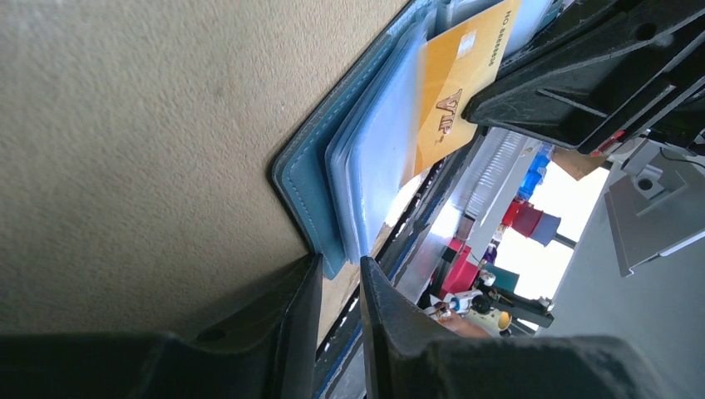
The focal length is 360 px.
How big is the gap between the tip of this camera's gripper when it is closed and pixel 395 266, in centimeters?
17.3

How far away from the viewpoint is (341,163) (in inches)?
3.98

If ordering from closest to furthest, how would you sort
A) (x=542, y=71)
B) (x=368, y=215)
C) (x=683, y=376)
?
(x=368, y=215) → (x=542, y=71) → (x=683, y=376)

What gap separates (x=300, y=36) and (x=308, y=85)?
1.3cm

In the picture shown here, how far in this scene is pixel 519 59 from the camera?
169 millimetres

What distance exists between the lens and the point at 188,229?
0.078m

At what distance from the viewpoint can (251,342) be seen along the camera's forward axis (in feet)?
0.211

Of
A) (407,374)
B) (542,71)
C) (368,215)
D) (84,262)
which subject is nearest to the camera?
(407,374)

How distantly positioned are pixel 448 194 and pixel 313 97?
0.306m

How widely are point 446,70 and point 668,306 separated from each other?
328.3 centimetres

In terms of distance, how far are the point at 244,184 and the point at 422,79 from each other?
0.261 ft

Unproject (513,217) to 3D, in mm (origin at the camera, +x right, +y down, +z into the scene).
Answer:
(1191, 113, 2731)

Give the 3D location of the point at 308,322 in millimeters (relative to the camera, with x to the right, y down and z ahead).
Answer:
(-14, 34, 102)

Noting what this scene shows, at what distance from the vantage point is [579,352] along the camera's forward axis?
32 millimetres

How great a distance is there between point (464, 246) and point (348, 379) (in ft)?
2.161

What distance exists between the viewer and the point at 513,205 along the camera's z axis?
9.050ft

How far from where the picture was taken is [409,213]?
11.00 inches

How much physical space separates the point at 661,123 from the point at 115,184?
1.108 feet

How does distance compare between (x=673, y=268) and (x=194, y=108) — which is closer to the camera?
(x=194, y=108)

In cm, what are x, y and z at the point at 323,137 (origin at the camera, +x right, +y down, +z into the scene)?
(-1.0, -1.8, 10.0)

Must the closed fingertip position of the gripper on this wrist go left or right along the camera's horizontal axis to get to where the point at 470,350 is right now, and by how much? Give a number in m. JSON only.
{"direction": "right", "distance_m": 0.018}

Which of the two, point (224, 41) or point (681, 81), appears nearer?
point (224, 41)

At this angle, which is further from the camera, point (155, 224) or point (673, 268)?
point (673, 268)

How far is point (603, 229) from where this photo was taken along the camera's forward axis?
106.13 inches

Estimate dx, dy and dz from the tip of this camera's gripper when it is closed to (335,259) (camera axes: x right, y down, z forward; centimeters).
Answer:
(-0.2, 0.1, 0.9)

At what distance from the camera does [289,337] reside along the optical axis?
0.076 metres

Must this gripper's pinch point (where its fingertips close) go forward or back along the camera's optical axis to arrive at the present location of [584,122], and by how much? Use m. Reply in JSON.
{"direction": "forward", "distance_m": 0.047}
